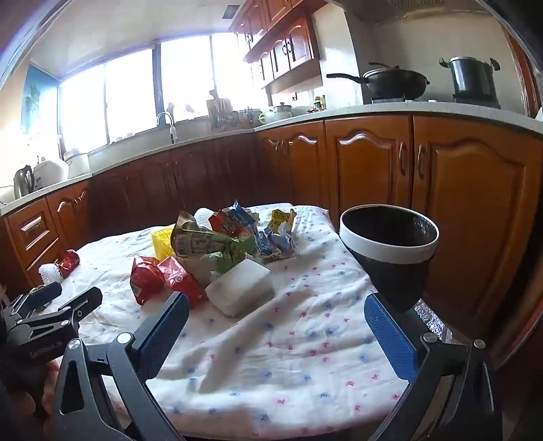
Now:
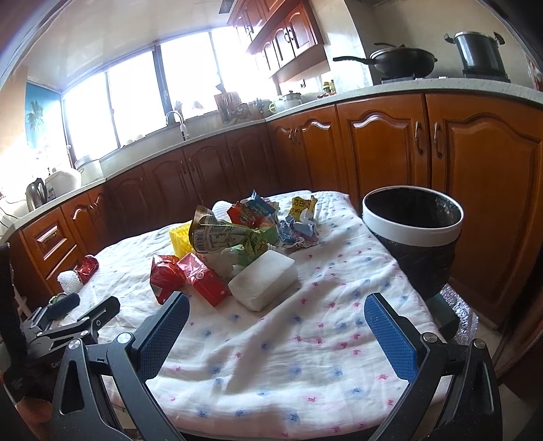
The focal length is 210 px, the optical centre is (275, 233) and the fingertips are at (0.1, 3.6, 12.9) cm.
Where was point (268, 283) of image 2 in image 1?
[243, 291]
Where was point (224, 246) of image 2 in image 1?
[204, 252]
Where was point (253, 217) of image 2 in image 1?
[233, 226]
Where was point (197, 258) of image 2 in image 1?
[177, 262]
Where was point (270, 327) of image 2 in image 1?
[243, 332]
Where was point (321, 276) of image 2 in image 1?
[295, 287]
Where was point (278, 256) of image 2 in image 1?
[255, 265]
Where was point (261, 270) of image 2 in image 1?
[237, 278]
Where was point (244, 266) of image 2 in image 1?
[221, 273]
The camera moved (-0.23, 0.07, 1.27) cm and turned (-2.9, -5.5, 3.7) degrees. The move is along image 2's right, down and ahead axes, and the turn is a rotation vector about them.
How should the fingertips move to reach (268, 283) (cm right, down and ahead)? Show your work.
In image 1: (243, 291)
Lens distortion: small
With the camera's turn undone = (243, 291) rotated by (2.9, 5.5, -3.7) degrees = (267, 280)
Disparity in y = 280 - 283 = -3 px, too small to triangulate
Estimated depth ≈ 23.5 cm
Right of the camera ≈ -0.8 cm
Down from the camera ≈ 5.8 cm
Offset = (right, down, depth) - fingertips = (-0.8, 5.8, 23.5) - (0.1, 3.6, 12.9) = (-0.9, 2.2, 10.6) cm
Is that point where the fingertips would close? no
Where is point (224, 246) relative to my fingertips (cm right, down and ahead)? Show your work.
In image 1: (204, 252)
Lens distortion: small
With the camera's turn undone = (204, 252) rotated by (2.9, 5.5, -3.7) degrees = (227, 245)
Disparity in x = 227 - 224 = 3 px, too small to triangulate
Estimated depth ≈ 27.8 cm
Right of the camera ≈ -6.9 cm
Down from the camera ≈ 1.8 cm
Offset = (right, down, depth) - fingertips = (-6.9, 1.8, 27.8) - (0.1, 3.6, 12.9) = (-7.0, -1.8, 14.9) cm
Is that point where the fingertips would close? no
